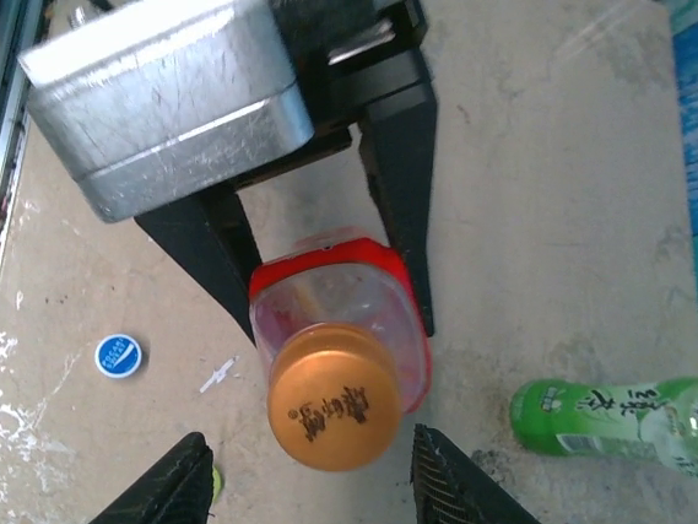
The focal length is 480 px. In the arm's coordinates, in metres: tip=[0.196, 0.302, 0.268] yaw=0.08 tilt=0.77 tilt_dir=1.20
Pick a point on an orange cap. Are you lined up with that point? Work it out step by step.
Orange cap: pixel (333, 411)
Going straight down, the gripper lands at: (301, 451)
Gap right in the picture ≈ 0.005 m
Gap up in the picture ≈ 0.009 m
Picture right, in the arm's axes = (cos(yaw), sin(yaw)) = (cos(0.08), sin(0.08)) = (0.997, 0.080)
Picture up, in the arm's axes = (-sin(yaw), cos(yaw)) = (-0.080, 0.997)
Move = gap right × picture right + gap up × picture up = 0.005 × (0.997, 0.080) + 0.009 × (-0.080, 0.997) = (0.004, 0.009) m
New position = tip + move = (0.196, 0.302) + (0.004, 0.009) = (0.200, 0.311) m
Length of the move = √(0.004² + 0.009²) = 0.010 m
Lined up (within 0.02 m)? 0.010 < 0.02, so yes
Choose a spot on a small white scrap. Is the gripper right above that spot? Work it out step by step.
Small white scrap: pixel (217, 374)
Going straight down, the gripper lands at: (301, 451)
Gap right in the picture ≈ 0.033 m, after correcting for the viewing angle (in raw pixels, the point is left of the landing spot)
Gap up in the picture ≈ 0.021 m
Picture right, in the arm's axes = (cos(yaw), sin(yaw)) = (cos(0.08), sin(0.08)) = (0.997, 0.080)
Picture up, in the arm's axes = (-sin(yaw), cos(yaw)) = (-0.080, 0.997)
Move = gap right × picture right + gap up × picture up = 0.033 × (0.997, 0.080) + 0.021 × (-0.080, 0.997) = (0.031, 0.024) m
New position = tip + move = (0.196, 0.302) + (0.031, 0.024) = (0.227, 0.326) m
Length of the move = √(0.031² + 0.024²) = 0.039 m
Lined up (within 0.02 m)? 0.039 ≥ 0.02, so no
